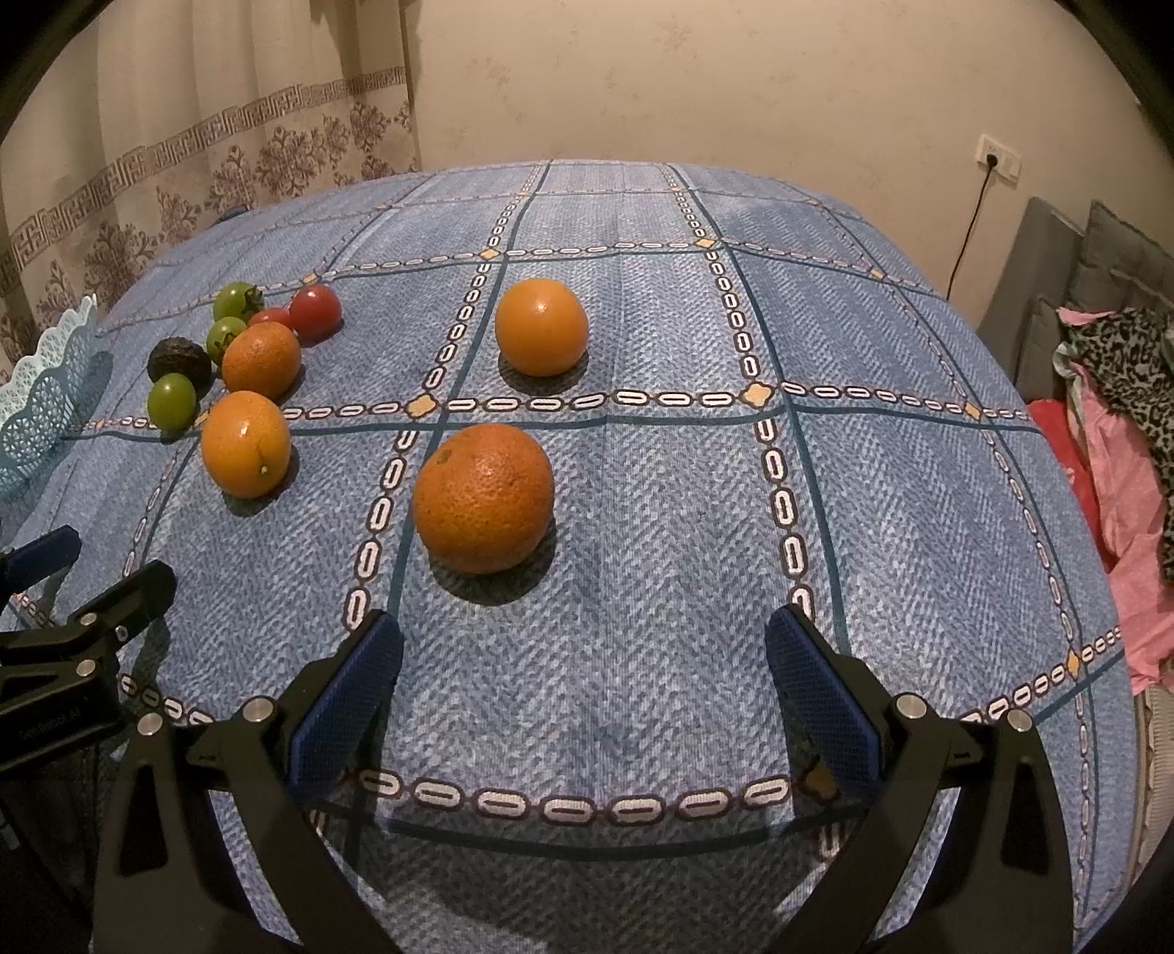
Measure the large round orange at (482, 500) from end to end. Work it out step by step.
Physical size ~ 3.8 cm
Edges: (482, 424), (482, 573)
Size in the image = 573 - 424 = 149 px
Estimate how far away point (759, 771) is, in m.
0.087
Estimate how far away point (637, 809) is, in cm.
8.5
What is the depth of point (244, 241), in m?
0.297
